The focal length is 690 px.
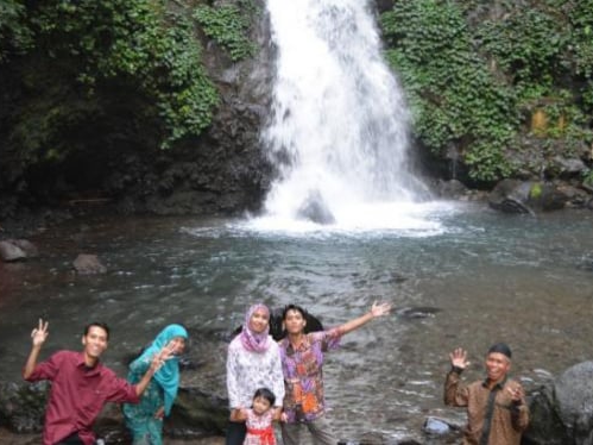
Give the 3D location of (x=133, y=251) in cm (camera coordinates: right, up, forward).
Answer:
(-328, -59, 1390)

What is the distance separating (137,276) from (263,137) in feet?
24.4

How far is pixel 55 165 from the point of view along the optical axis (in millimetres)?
17068

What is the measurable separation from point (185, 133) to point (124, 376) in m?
10.3

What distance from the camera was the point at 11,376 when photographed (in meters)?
7.94

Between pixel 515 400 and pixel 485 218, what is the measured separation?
12978 millimetres

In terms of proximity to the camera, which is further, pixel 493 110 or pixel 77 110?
pixel 493 110

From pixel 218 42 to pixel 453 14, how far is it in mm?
7482

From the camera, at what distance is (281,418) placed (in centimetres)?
506

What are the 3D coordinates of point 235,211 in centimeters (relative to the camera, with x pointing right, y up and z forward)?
(-161, 30, 1830)

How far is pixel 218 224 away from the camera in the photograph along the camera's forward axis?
54.8 ft

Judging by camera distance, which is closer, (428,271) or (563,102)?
(428,271)

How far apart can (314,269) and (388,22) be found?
11404mm

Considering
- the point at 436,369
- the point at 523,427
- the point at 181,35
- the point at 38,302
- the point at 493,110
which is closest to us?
the point at 523,427

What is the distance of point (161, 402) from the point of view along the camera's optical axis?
5341 millimetres

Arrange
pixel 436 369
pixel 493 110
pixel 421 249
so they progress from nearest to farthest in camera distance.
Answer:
1. pixel 436 369
2. pixel 421 249
3. pixel 493 110

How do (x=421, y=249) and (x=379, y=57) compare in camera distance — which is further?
(x=379, y=57)

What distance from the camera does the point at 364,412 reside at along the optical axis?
6.94m

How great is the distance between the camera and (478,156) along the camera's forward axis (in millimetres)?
20017

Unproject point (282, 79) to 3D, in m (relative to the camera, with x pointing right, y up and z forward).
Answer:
(-0.40, 3.98, 19.11)

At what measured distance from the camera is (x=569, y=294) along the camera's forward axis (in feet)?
35.7

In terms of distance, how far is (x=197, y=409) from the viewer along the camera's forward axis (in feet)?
21.3

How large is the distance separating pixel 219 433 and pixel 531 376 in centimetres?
367
